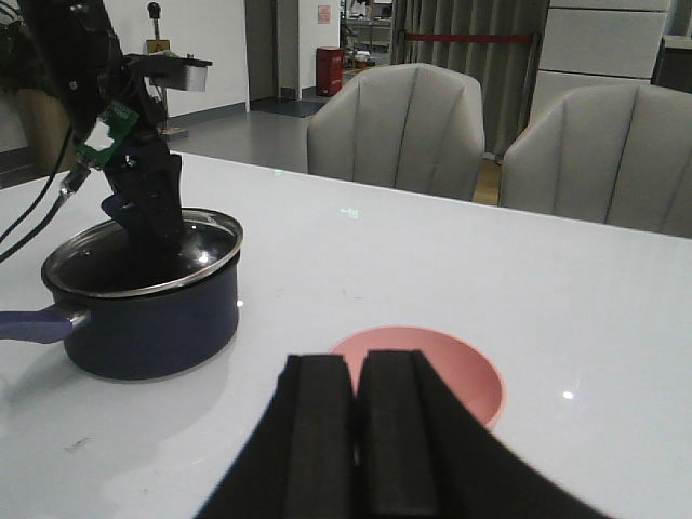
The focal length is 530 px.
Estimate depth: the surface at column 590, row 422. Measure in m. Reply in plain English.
Looking through the camera, the surface at column 590, row 422 is about 0.438 m away.
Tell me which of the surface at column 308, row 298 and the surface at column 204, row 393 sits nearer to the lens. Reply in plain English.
Of the surface at column 204, row 393 and the surface at column 308, row 298, the one nearer the lens is the surface at column 204, row 393.
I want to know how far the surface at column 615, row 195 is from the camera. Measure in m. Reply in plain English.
The surface at column 615, row 195 sits 1.218 m from the camera.
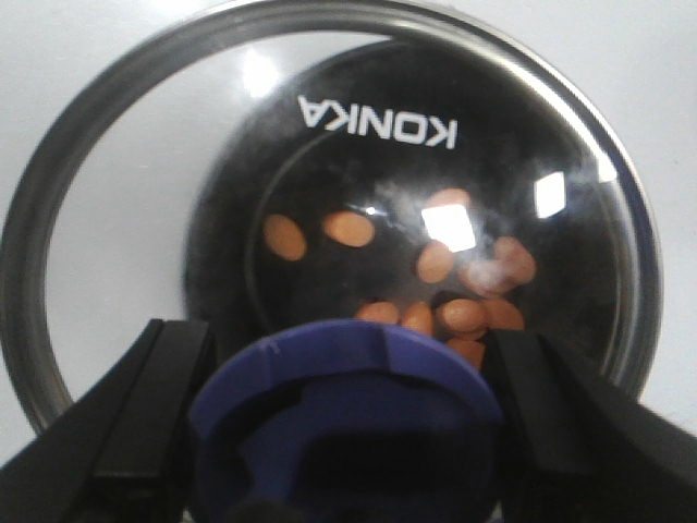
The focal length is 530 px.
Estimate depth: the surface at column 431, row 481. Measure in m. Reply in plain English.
Looking through the camera, the surface at column 431, row 481 is about 0.094 m away.
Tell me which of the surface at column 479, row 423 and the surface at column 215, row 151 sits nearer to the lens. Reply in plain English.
Of the surface at column 215, row 151 and the surface at column 479, row 423, the one nearer the lens is the surface at column 479, row 423.
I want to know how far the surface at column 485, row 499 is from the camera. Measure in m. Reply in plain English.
The surface at column 485, row 499 sits 0.093 m from the camera.
